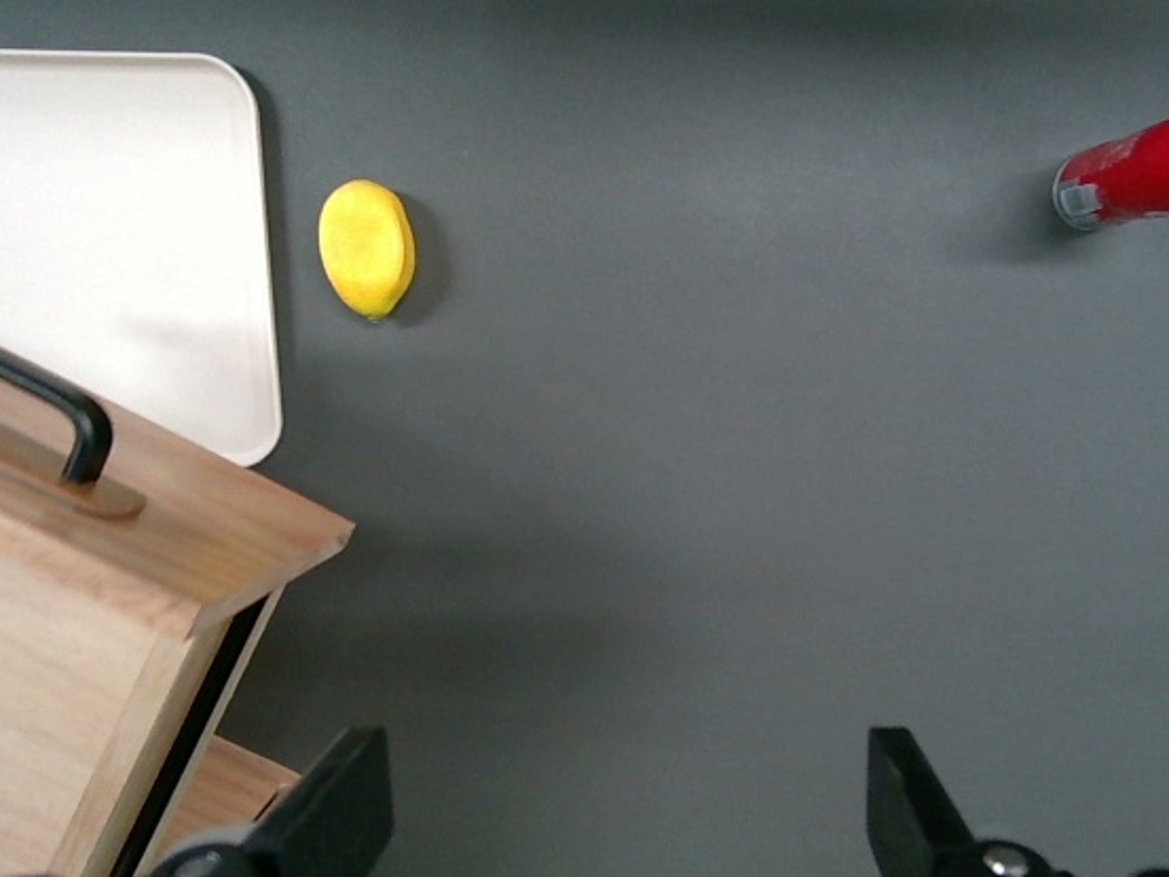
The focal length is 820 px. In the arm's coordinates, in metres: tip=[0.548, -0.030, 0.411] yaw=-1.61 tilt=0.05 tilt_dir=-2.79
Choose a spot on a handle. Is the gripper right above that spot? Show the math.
Handle: at (91, 421)
Spot straight below the gripper: (650, 436)
Error right in the picture ≈ -0.206 m
Error up in the picture ≈ 0.046 m
Picture right, in the arm's axes = (cos(yaw), sin(yaw)) = (cos(-1.61), sin(-1.61)) = (-0.039, -0.999)
Picture up, in the arm's axes = (-sin(yaw), cos(yaw)) = (0.999, -0.039)
Move = error right × picture right + error up × picture up = -0.206 × (-0.039, -0.999) + 0.046 × (0.999, -0.039) = (0.054, 0.204) m
Target = tip + move = (0.548, -0.030) + (0.054, 0.204) = (0.602, 0.174) m
Length of the move = √(0.054² + 0.204²) = 0.211 m
Lined up (within 0.02 m)? 0.211 ≥ 0.02, so no
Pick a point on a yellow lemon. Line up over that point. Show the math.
Yellow lemon: at (368, 252)
Spot straight below the gripper: (650, 436)
Error right in the picture ≈ -0.173 m
Error up in the picture ≈ 0.126 m
Picture right, in the arm's axes = (cos(yaw), sin(yaw)) = (cos(-1.61), sin(-1.61)) = (-0.039, -0.999)
Picture up, in the arm's axes = (-sin(yaw), cos(yaw)) = (0.999, -0.039)
Move = error right × picture right + error up × picture up = -0.173 × (-0.039, -0.999) + 0.126 × (0.999, -0.039) = (0.133, 0.168) m
Target = tip + move = (0.548, -0.030) + (0.133, 0.168) = (0.681, 0.138) m
Length of the move = √(0.133² + 0.168²) = 0.214 m
Lined up before the move (within 0.02 m)? 0.214 ≥ 0.02, so no
